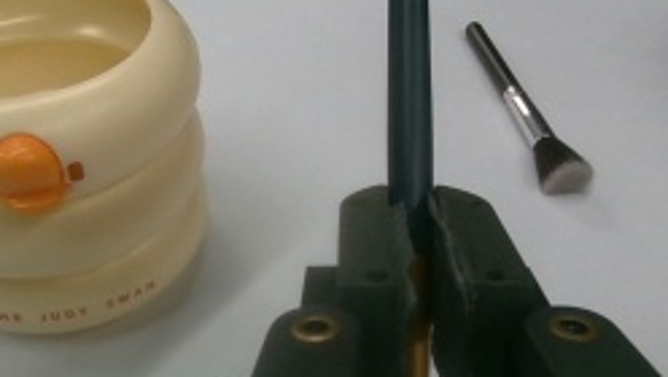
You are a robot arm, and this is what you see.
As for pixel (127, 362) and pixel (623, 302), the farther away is pixel (623, 302).
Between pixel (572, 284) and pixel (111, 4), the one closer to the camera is pixel (111, 4).
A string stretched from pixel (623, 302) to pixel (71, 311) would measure 0.22 metres.
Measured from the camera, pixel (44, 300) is 0.19 metres away.
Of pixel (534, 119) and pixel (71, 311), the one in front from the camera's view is pixel (71, 311).
